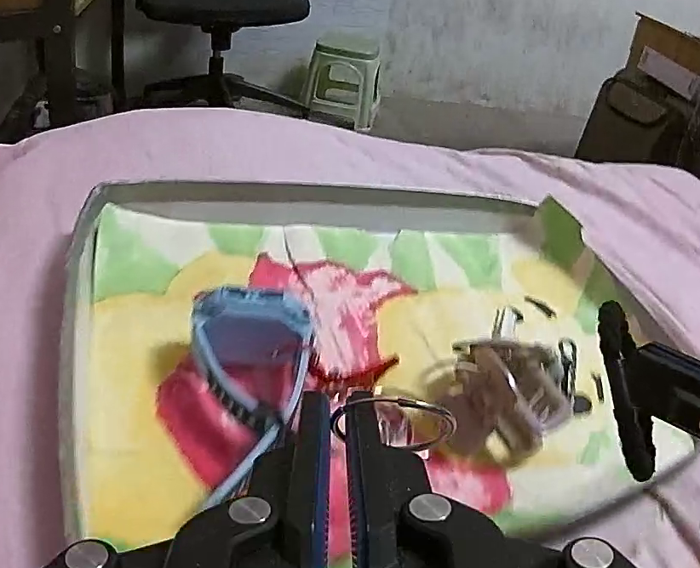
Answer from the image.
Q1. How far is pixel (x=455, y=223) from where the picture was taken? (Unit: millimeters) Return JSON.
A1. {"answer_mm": 391}

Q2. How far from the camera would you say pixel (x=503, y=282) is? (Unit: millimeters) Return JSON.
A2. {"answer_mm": 361}

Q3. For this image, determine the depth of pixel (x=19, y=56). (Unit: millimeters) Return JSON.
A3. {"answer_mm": 1377}

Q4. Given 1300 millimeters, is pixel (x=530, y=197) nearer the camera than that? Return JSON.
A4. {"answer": true}

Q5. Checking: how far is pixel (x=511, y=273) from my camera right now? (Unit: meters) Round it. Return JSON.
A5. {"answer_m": 0.37}

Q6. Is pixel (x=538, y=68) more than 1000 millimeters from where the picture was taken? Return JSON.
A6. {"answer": true}

